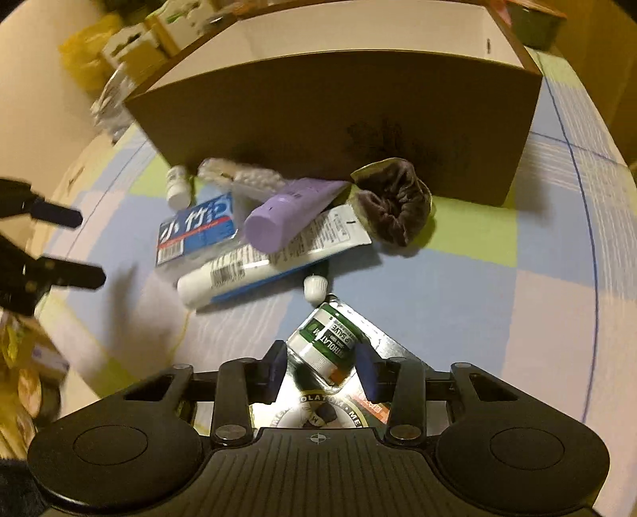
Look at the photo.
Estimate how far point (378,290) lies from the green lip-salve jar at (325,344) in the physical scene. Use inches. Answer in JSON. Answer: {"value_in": 2.6}
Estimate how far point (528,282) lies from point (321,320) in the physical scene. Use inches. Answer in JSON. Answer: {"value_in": 5.7}
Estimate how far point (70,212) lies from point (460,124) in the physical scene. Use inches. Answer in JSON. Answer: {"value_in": 12.0}
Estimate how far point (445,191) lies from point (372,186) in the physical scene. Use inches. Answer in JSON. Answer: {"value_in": 2.5}
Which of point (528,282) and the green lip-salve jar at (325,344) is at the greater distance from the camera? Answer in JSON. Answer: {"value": "point (528,282)"}
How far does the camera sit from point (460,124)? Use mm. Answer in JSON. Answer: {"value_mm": 149}
